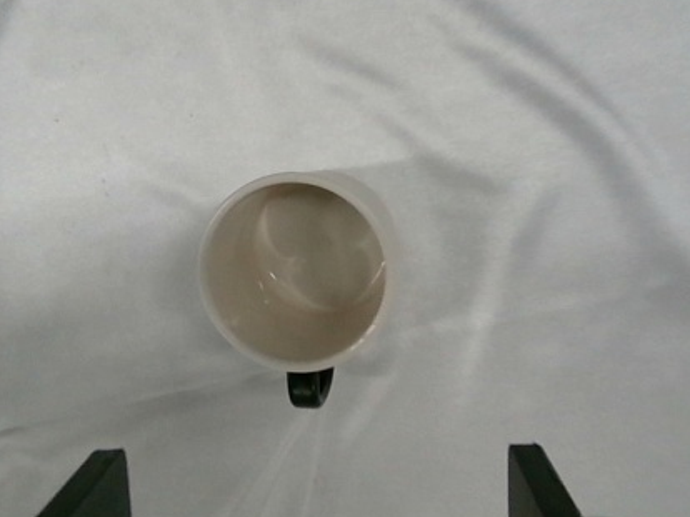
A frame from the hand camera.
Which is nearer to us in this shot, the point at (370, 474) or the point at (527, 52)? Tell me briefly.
The point at (527, 52), I think.
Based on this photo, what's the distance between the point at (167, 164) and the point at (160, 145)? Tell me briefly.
Straight line: 0.5 in.
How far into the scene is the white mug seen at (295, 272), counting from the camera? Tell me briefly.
Roughly 15.2 in from the viewpoint.
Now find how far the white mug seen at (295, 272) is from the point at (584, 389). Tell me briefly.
7.2 in
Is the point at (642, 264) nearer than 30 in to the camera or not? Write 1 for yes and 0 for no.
1
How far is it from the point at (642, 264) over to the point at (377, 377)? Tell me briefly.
Just about 6.6 in.
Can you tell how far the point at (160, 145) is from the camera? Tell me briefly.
Close to 15.3 in.
